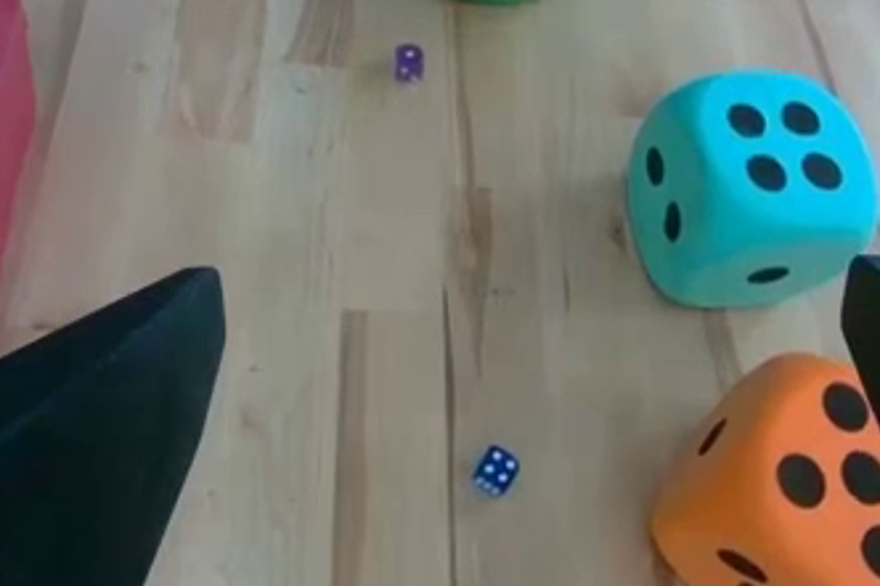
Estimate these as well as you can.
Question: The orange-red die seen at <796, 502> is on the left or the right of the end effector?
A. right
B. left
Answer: A

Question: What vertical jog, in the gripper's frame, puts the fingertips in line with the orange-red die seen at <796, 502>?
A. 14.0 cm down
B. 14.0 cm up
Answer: A

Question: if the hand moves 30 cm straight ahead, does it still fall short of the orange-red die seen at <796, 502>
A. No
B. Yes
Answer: A

